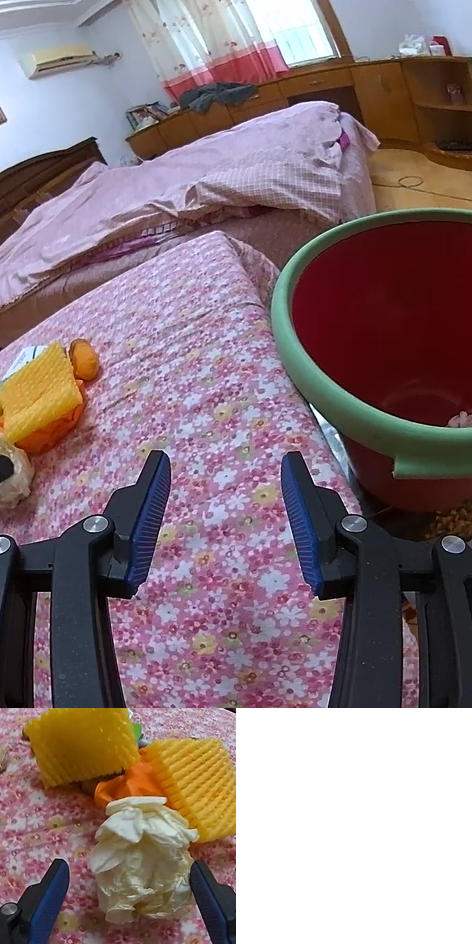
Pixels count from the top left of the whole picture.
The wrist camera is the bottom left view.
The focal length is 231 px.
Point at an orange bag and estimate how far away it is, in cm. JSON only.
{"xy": [124, 786], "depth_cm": 13.9}
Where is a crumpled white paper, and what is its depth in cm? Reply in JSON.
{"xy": [143, 867], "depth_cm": 10.6}
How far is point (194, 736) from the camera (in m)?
0.278
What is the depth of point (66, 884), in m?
0.109
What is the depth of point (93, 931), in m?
0.117
